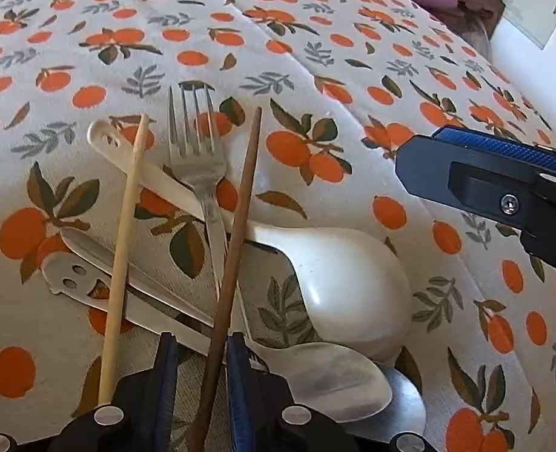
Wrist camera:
depth from camera for the spot at <37, 251>
I need it in cm. Return JSON. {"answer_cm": 13.6}
depth from camera for the dark wooden chopstick at <220, 319>
I need it in cm. Return JSON. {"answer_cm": 13.7}
depth from camera for the spot at <272, 422>
I need it in cm. Return JSON. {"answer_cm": 7.7}
depth from camera for the spot at <280, 174>
I need it in cm. Return JSON. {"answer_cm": 18.8}
depth from camera for the spot at <16, 104>
I need it in cm. Return JSON. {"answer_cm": 18.0}
